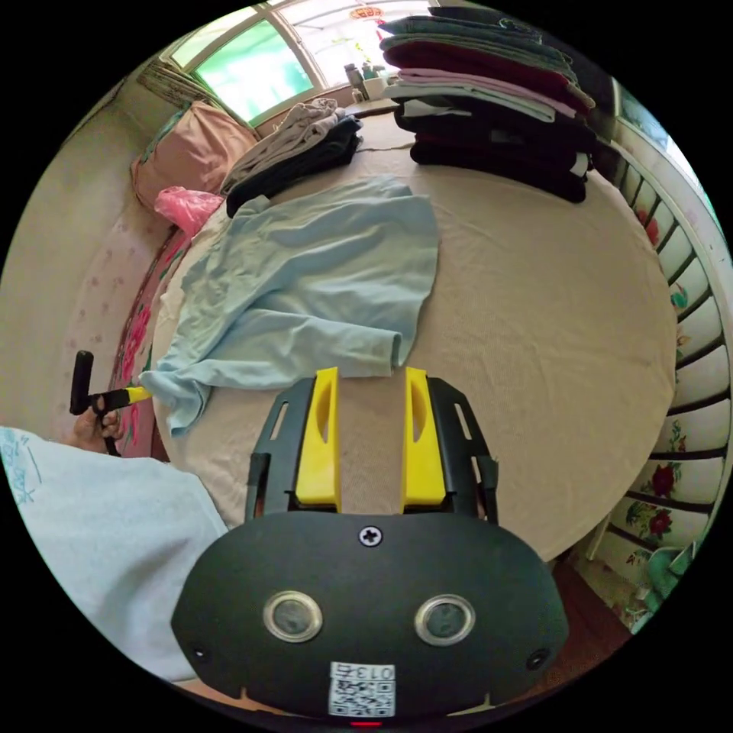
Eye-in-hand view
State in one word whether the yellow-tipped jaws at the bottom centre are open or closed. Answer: open
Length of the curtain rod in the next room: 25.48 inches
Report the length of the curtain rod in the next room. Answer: 25.48 inches
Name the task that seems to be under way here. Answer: folding clothes
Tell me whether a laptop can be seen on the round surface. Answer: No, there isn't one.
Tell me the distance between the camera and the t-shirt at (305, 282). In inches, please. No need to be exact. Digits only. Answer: 11
